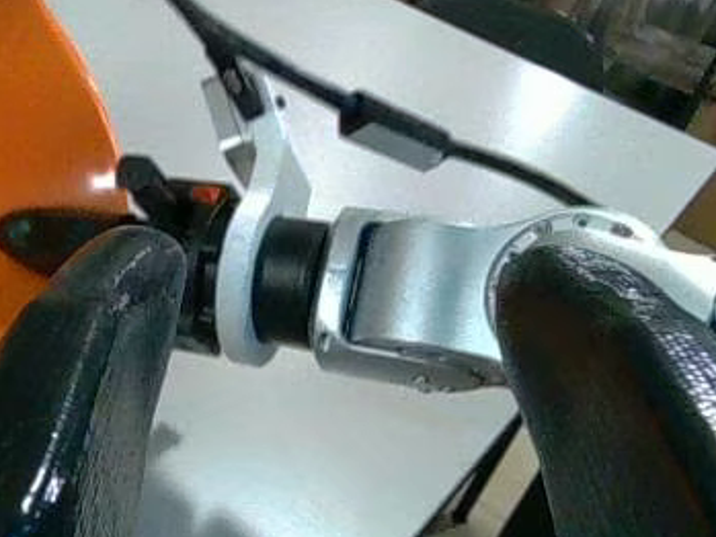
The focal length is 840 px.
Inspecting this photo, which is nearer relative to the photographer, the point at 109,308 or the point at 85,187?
the point at 109,308

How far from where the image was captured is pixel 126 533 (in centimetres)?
8.0

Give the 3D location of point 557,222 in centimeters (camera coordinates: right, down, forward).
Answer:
(6.5, -1.6, 28.2)

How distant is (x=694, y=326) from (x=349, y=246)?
205mm

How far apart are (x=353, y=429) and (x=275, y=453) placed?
0.045 meters

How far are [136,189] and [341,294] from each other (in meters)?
0.084

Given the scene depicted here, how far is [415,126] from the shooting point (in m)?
0.301

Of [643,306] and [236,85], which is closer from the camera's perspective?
[643,306]

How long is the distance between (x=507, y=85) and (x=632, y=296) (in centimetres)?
91.7

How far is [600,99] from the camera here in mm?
1035

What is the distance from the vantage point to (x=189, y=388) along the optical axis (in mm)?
374

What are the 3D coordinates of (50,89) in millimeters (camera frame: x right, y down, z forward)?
(-123, -72, 320)

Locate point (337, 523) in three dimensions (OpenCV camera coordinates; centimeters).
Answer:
(-0.9, 10.3, 34.6)

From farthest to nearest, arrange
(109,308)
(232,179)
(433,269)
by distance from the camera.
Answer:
(232,179), (433,269), (109,308)

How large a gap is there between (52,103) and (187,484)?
6.39 inches

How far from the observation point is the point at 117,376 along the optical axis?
73mm

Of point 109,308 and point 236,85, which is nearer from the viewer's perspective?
point 109,308

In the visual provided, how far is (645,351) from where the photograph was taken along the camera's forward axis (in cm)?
7.6

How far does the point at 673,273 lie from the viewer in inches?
10.36

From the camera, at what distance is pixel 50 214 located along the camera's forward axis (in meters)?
0.309

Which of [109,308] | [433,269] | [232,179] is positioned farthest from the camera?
[232,179]

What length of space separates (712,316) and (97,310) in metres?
0.223

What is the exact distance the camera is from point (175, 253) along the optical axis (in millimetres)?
99
